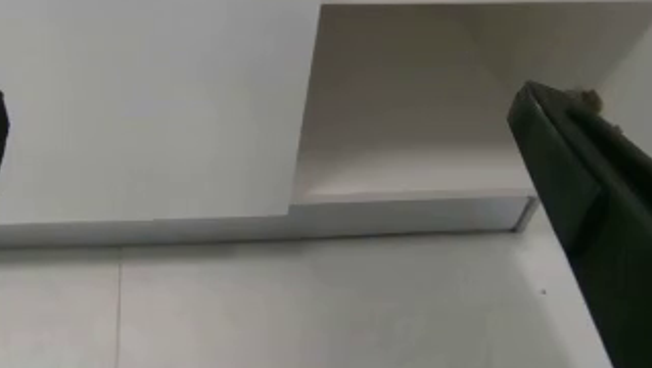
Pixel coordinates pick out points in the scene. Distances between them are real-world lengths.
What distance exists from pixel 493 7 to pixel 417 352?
0.530 metres

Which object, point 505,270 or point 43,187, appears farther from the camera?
point 505,270

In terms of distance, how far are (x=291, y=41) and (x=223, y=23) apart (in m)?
0.072

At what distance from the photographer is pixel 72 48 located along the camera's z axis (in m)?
0.616

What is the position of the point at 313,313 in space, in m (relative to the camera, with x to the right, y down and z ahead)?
(-0.018, 0.164, 0.865)

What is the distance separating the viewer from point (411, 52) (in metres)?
1.053

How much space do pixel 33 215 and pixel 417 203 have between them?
500 mm

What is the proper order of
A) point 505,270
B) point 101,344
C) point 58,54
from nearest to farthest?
point 58,54 < point 101,344 < point 505,270

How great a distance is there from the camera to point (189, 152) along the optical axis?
73.7cm

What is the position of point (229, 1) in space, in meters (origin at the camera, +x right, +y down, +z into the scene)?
(-0.090, -0.171, 0.620)

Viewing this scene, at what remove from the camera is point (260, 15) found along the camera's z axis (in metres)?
0.638

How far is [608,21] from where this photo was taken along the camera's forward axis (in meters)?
0.838

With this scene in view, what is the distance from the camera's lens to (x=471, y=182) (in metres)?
0.902

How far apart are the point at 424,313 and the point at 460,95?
0.322 m

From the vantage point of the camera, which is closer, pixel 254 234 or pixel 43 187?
pixel 43 187

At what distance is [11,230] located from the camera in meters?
0.809

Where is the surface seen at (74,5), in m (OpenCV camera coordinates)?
(-0.230, -0.164, 0.587)

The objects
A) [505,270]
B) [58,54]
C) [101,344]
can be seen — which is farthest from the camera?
[505,270]

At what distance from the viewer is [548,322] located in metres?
0.924

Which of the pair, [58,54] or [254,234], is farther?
[254,234]

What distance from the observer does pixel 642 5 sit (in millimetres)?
786

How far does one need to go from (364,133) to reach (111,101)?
0.378 m

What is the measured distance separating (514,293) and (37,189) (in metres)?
0.622
